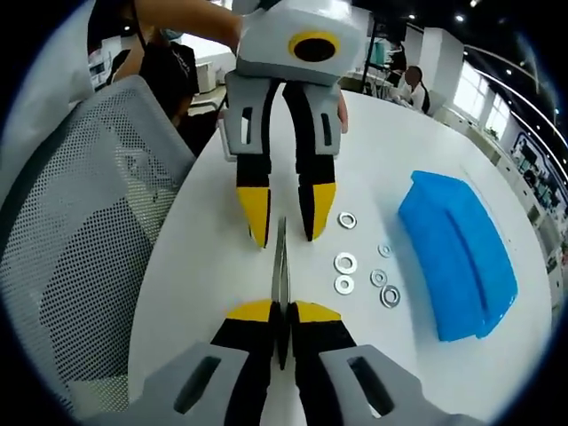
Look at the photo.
Input: Camera distance of pixel [414, 236]?
Output: Approx. 157 mm
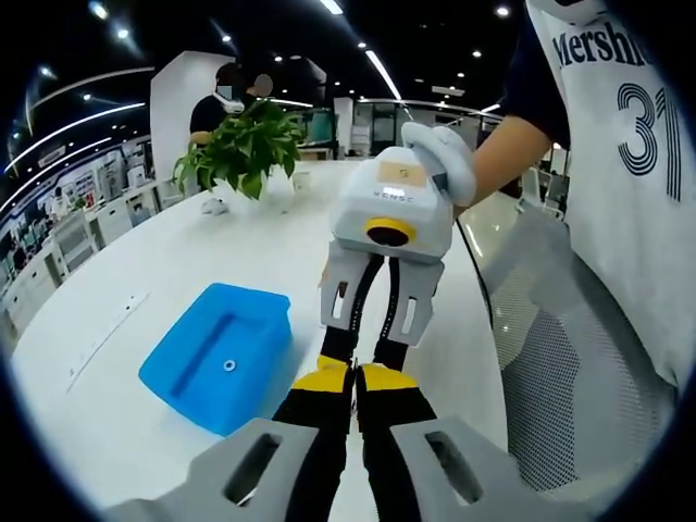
Input: Camera distance of pixel [529, 220]?
Output: Approx. 282 mm
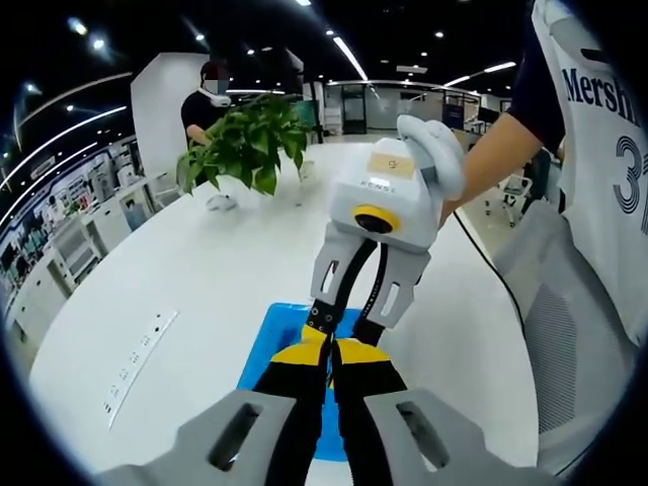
Input: Camera distance of pixel [453, 150]?
Output: Approx. 96 mm
